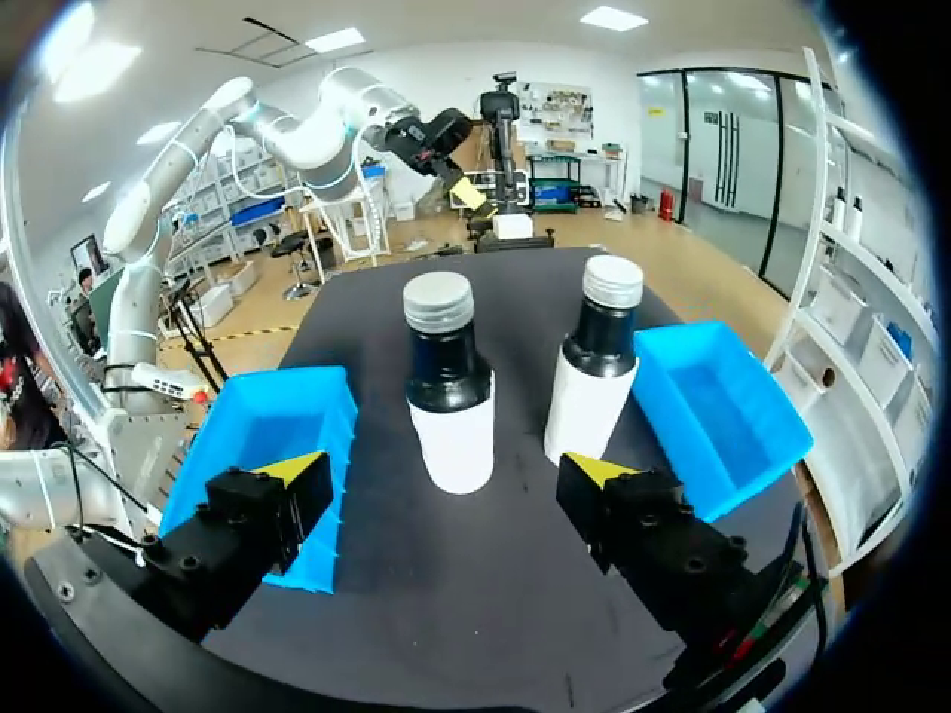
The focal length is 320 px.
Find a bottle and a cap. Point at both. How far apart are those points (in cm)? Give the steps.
Bottle: pixel (596, 370), depth: about 20.3 cm
Cap: pixel (437, 297), depth: about 16.7 cm
Gap across the image: about 11.5 cm
Depth gap = 20.3 - 16.7 = 3.6 cm
Distance = sqrt(gap across the image^2 + depth gap^2) = sqrt(11.5^2 + 3.6^2) = 12.1 cm
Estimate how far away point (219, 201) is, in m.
3.144
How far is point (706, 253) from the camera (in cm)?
251.4
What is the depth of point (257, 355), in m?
1.781
